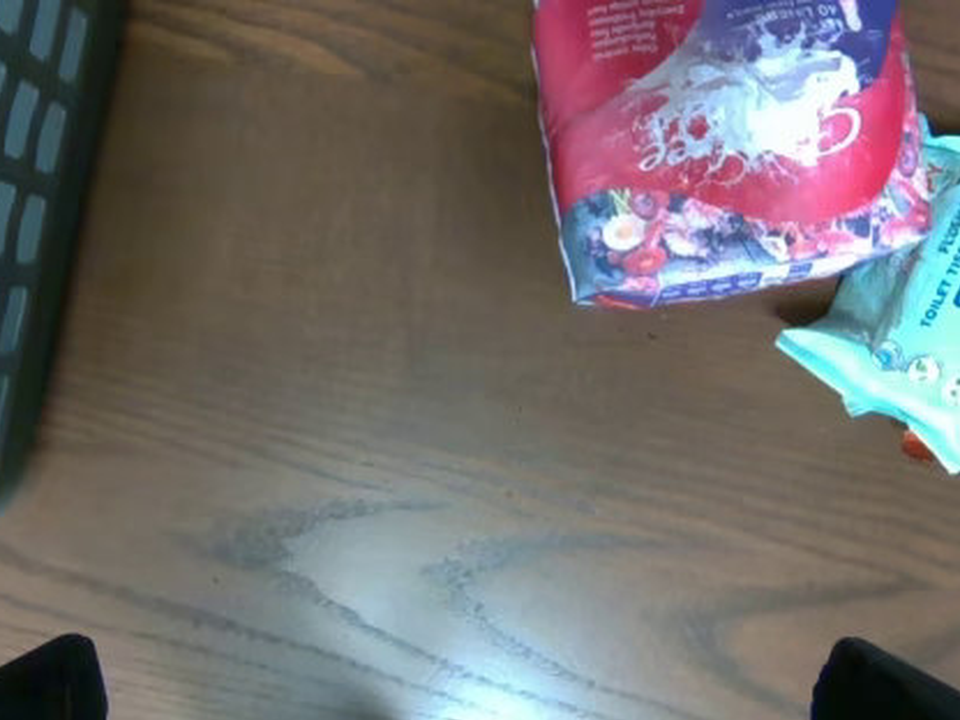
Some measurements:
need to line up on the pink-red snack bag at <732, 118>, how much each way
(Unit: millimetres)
right 98 millimetres, then up 51 millimetres
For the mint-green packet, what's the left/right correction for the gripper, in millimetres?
right 170 millimetres
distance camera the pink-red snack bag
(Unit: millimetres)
262 millimetres
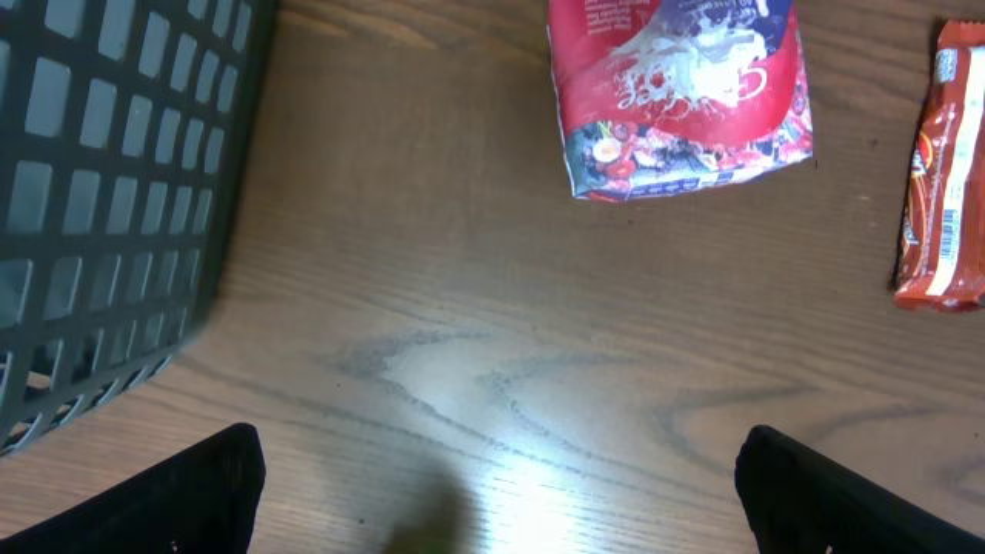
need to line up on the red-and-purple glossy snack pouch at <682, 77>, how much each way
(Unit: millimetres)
right 99 millimetres, then up 52 millimetres
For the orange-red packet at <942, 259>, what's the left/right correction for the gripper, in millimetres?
right 279 millimetres
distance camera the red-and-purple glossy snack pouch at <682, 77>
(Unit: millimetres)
262 millimetres
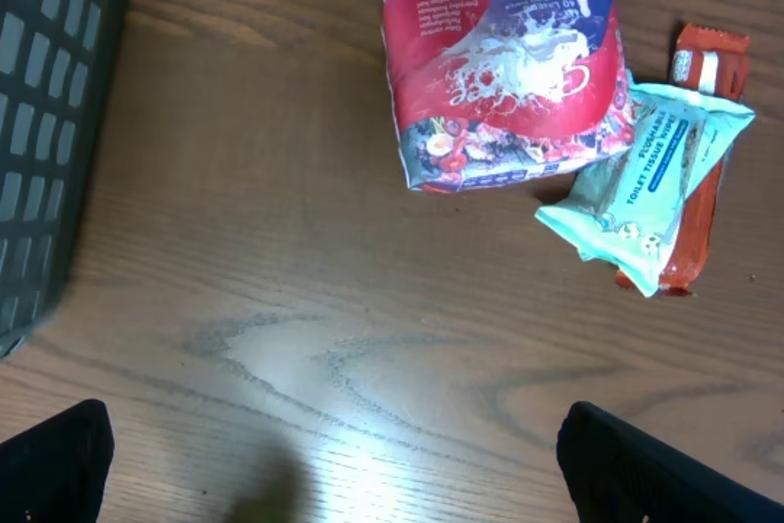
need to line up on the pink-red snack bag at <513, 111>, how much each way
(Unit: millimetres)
right 103 millimetres, then up 32 millimetres
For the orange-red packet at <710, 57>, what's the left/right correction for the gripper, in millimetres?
right 241 millimetres
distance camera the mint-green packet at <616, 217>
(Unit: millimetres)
279 millimetres
